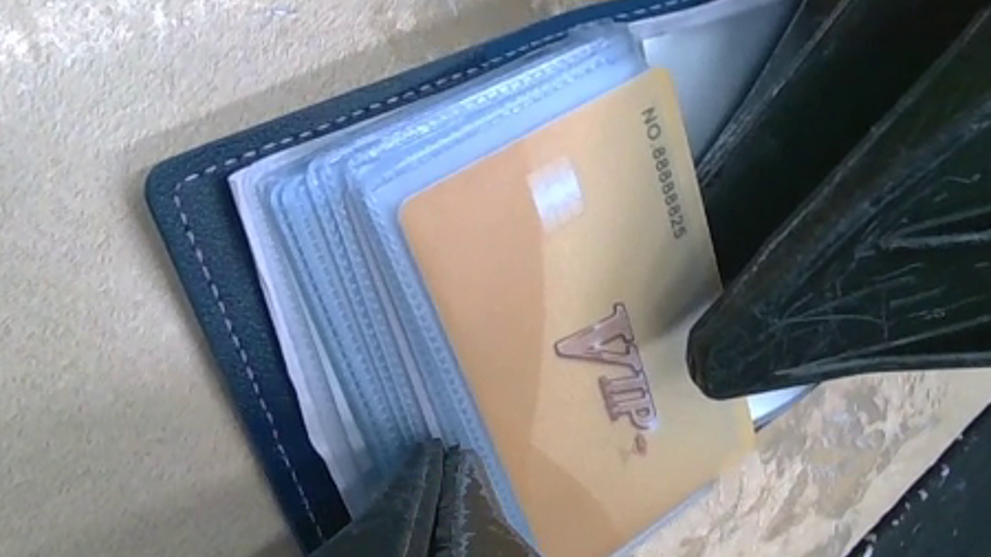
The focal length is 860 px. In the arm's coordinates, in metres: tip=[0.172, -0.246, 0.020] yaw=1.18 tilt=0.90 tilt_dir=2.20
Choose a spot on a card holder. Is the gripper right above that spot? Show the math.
Card holder: at (190, 192)
Going straight down, the gripper lands at: (411, 450)
Error right in the image ≈ -0.041 m
Error up in the image ≈ 0.046 m
Image right, in the arm's axes = (cos(yaw), sin(yaw)) = (cos(1.18), sin(1.18)) = (0.381, 0.925)
Image up, in the arm's axes = (-sin(yaw), cos(yaw)) = (-0.925, 0.381)
Move = error right · image right + error up · image up = -0.041 · (0.381, 0.925) + 0.046 · (-0.925, 0.381) = (-0.058, -0.020) m
New position = tip + move = (0.172, -0.246) + (-0.058, -0.020) = (0.114, -0.266) m
Distance to move = √((-0.058)² + (-0.020)²) = 0.061 m
Lined up (within 0.02 m)? 0.061 ≥ 0.02, so no
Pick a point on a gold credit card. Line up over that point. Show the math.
Gold credit card: at (560, 249)
Going straight down, the gripper lands at: (411, 450)
Error right in the image ≈ 0.015 m
Error up in the image ≈ 0.037 m
Image right, in the arm's axes = (cos(yaw), sin(yaw)) = (cos(1.18), sin(1.18)) = (0.381, 0.925)
Image up, in the arm's axes = (-sin(yaw), cos(yaw)) = (-0.925, 0.381)
Move = error right · image right + error up · image up = 0.015 · (0.381, 0.925) + 0.037 · (-0.925, 0.381) = (-0.029, 0.028) m
New position = tip + move = (0.172, -0.246) + (-0.029, 0.028) = (0.143, -0.218) m
Distance to move = √((-0.029)² + 0.028²) = 0.040 m
Lined up already (within 0.02 m)? 0.040 ≥ 0.02, so no
